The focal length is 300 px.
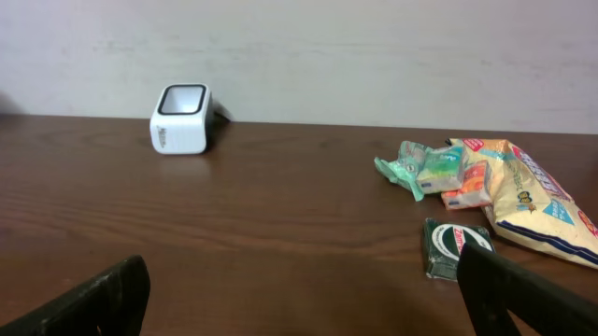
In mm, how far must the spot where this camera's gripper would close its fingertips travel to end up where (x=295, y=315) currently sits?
193

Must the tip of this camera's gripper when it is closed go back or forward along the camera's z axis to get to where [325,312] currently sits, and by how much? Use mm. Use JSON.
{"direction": "forward", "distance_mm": 172}

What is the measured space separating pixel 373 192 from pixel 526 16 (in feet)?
1.320

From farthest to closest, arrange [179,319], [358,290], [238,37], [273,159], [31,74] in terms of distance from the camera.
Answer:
[31,74], [238,37], [273,159], [358,290], [179,319]

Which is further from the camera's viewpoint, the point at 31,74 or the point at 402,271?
the point at 31,74

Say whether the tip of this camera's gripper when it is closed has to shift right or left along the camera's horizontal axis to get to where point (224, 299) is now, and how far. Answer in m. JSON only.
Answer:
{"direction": "left", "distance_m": 0.065}

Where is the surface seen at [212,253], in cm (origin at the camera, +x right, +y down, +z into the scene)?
(-8.9, 9.3, 32.3)

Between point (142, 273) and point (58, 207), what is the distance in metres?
0.399

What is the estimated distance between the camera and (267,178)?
447 millimetres

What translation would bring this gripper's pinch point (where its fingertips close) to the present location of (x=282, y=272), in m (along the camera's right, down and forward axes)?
(-0.014, 0.071, 0.209)

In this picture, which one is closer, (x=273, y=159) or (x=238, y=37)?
(x=273, y=159)

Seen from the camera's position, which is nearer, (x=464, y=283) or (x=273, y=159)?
(x=464, y=283)

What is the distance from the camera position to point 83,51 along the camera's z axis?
0.584 meters

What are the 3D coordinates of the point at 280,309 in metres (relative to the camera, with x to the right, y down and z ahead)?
(-0.014, 0.127, 0.268)

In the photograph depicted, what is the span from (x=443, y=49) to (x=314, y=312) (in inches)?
19.32

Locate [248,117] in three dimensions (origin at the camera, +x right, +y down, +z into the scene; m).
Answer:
(-0.099, -0.102, 0.625)

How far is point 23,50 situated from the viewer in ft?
1.951

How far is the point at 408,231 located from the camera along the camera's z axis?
13.97 inches

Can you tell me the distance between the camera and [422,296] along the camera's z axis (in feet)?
0.918

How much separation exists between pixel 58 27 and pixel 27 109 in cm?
22.1

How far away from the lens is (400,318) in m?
0.261

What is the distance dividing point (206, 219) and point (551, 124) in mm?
660

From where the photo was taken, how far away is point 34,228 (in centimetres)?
35.4

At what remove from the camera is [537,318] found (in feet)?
0.201

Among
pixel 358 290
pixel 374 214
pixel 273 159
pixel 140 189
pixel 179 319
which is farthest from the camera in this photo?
pixel 273 159

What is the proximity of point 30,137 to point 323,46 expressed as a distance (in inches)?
22.58

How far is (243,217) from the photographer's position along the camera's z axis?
0.373 m
